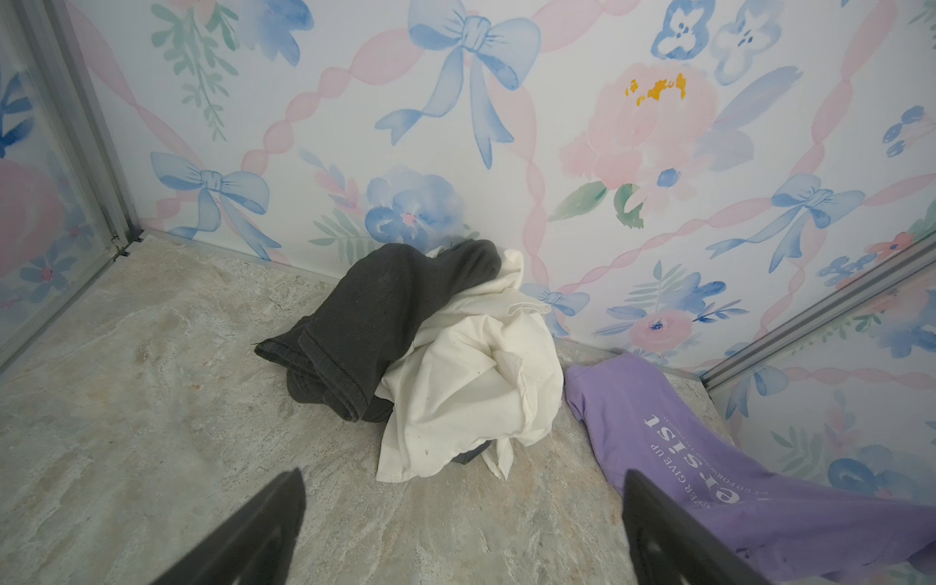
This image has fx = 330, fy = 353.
How far in the gripper's pointing direction does the cloth at [342, 344] lie beyond the fingertips?
Options: 194 mm | 371 mm
194 mm
Is the cream-white garment at [473, 386] right of the gripper or left of it?
Options: left | right
right
sideways move needed to align with the cloth at [342, 344]?
Options: 106 mm left | 106 mm right
106 mm left
Tool tip moves 80 mm along its heading. Still short of the cream-white garment at [473, 386] afterwards?
Options: No | Yes
Yes
